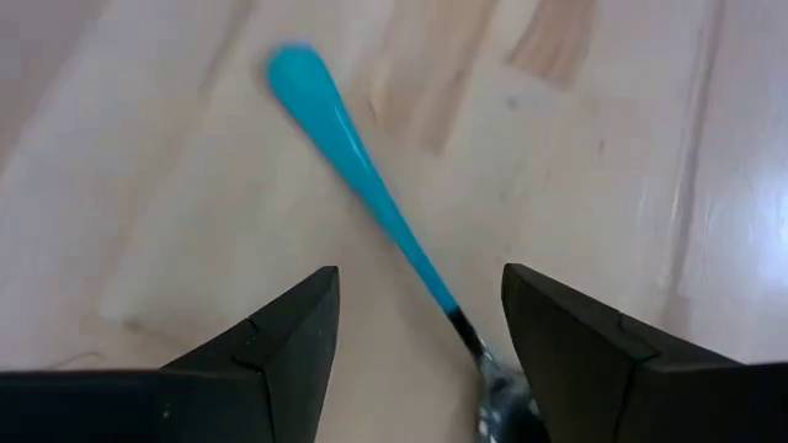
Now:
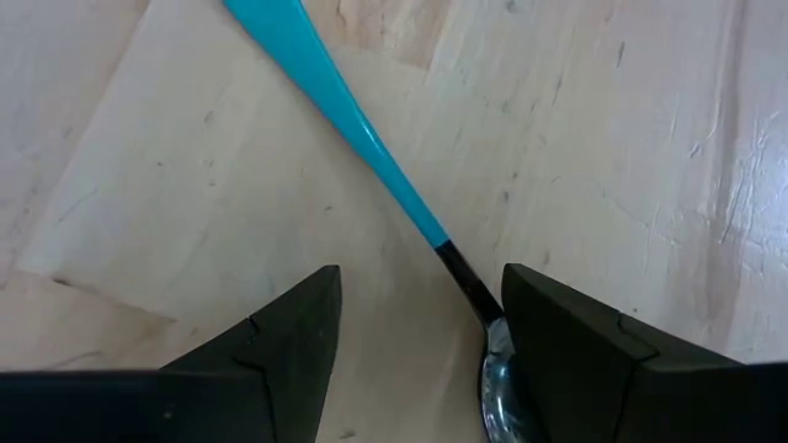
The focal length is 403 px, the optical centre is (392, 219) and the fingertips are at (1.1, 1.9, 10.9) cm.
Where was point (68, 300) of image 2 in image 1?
[137, 341]
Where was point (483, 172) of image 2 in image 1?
[482, 243]
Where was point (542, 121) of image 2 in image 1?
[534, 202]
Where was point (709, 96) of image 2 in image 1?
[671, 188]
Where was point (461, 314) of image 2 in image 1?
[460, 366]
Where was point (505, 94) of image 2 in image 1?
[505, 176]
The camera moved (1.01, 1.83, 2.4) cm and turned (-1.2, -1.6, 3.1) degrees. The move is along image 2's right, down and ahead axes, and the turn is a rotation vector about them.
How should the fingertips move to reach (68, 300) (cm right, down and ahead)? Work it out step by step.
Same point in image 1: (137, 341)
Lens distortion: small
Corrected for the turn = (137, 341) rotated by (1.2, 1.6, -3.1) degrees = (161, 343)
Disparity in x = 161 - 68 = 93 px
Pixels from centre = 161 - 392 = -231 px
Depth = (focal length * move right - pixels from centre * move ahead) / disparity = (403 * 1.01 - (-231) * 2.4) / 93 = (407.03 - (-554.4)) / 93 = 961.43 / 93 = 10.3 cm
Right of the camera = (x - centre x) * depth / focal length = (68 - 392) * 10.3 / 403 = -8.3 cm
Down from the camera = (y - centre y) * depth / focal length = (300 - 219) * 10.3 / 403 = 2.1 cm
Offset = (right, down, depth) - fingertips = (-8.3, 2.1, 10.3) - (1.1, 1.9, 10.9) = (-9.4, 0.2, -0.6) cm
Between the fingers? no
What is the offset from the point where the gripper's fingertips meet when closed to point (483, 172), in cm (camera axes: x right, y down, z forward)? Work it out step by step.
Same point in image 1: (482, 243)
Lens distortion: small
Corrected for the turn = (482, 243) rotated by (1.2, 1.6, -3.1) degrees = (495, 229)
Disparity in y = 229 - 172 = 57 px
Pixels from centre = 229 - 219 = 10 px
Depth = (focal length * move down - pixels from centre * move ahead) / disparity = (403 * 1.83 - 10 * 2.4) / 57 = (737.49 - 24) / 57 = 713.49 / 57 = 12.5 cm
Right of the camera = (x - centre x) * depth / focal length = (483 - 392) * 12.5 / 403 = 2.8 cm
Down from the camera = (y - centre y) * depth / focal length = (172 - 219) * 12.5 / 403 = -1.5 cm
Offset = (right, down, depth) - fingertips = (2.8, -1.5, 12.5) - (1.1, 1.9, 10.9) = (1.7, -3.4, 1.6) cm
Between the fingers? no
